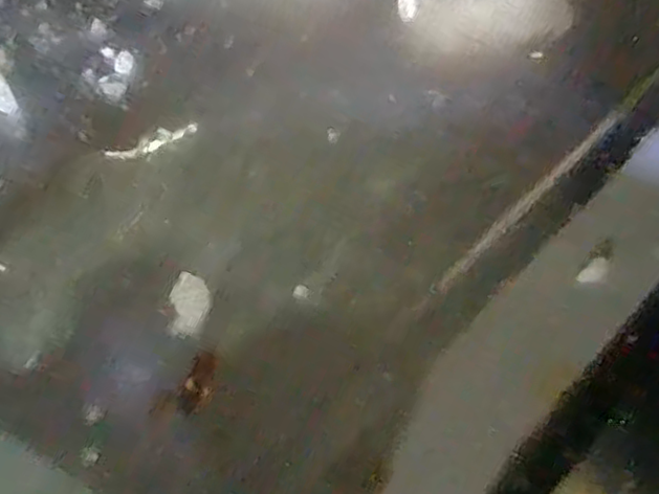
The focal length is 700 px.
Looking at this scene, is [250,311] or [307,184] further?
[307,184]

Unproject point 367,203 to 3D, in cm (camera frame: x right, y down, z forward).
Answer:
(2.0, -2.3, 36.6)

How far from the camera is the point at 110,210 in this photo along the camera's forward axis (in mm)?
375

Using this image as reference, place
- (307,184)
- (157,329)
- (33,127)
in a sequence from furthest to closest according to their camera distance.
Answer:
(33,127) → (307,184) → (157,329)

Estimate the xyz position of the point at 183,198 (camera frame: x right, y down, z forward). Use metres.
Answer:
(-0.078, -0.026, 0.375)

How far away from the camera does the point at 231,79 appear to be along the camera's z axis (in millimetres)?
424

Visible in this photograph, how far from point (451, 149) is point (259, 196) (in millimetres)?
108

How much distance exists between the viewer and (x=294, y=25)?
0.448 m

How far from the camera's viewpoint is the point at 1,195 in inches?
15.29

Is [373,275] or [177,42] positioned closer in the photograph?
[373,275]

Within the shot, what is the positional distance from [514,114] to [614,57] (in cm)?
7.4

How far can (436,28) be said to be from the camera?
1.427 ft

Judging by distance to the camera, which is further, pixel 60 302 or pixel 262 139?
pixel 262 139

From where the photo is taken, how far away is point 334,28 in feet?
1.448

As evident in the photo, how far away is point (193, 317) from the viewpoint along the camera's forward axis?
332 millimetres

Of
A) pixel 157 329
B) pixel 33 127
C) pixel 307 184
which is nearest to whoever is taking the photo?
pixel 157 329

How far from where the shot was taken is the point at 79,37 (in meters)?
0.456

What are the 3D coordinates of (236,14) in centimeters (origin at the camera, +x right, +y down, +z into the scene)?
(-6.0, -15.1, 45.6)

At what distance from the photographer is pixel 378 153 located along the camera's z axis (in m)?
0.384

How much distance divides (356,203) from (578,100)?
14.3cm

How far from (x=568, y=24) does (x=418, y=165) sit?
0.455ft

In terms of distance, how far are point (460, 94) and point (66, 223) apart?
231mm
